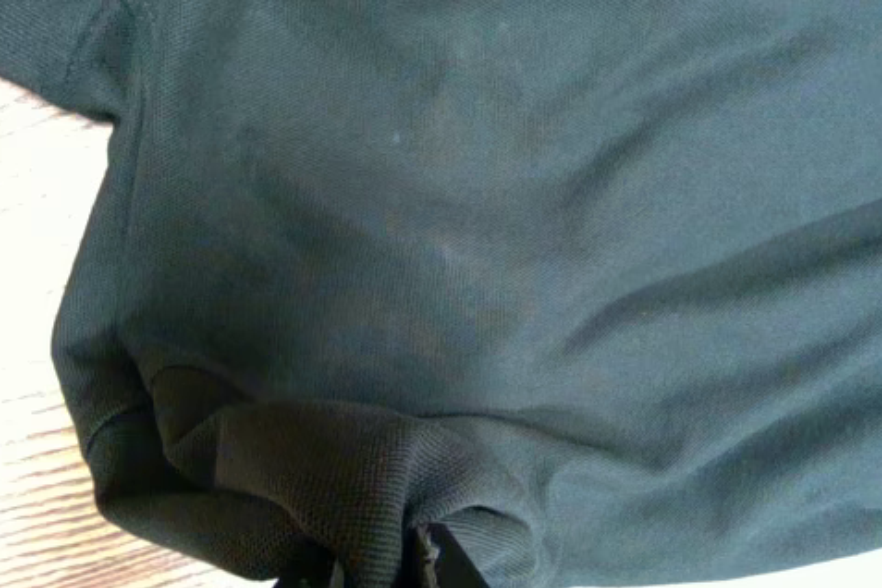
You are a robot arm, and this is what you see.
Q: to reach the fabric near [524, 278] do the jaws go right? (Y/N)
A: Y
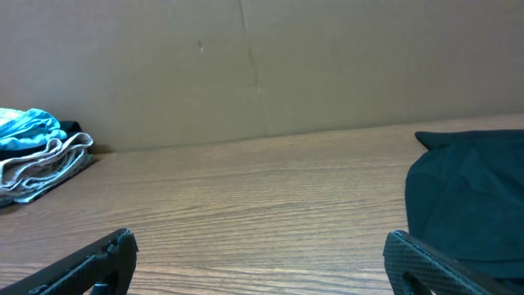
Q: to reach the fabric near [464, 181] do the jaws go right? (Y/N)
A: Y
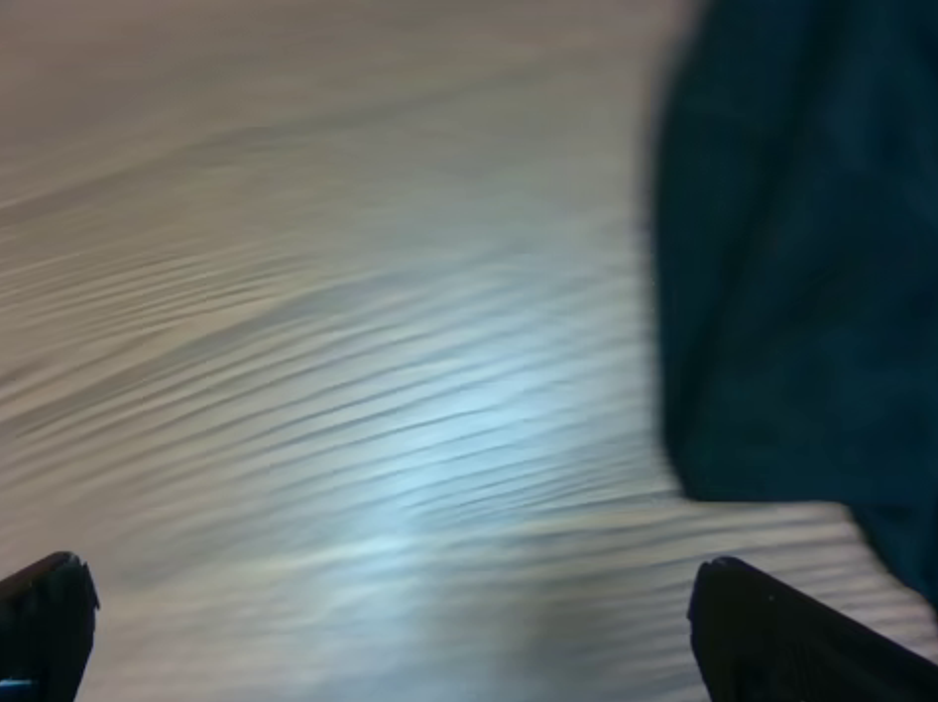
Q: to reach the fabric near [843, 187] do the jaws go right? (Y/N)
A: Y
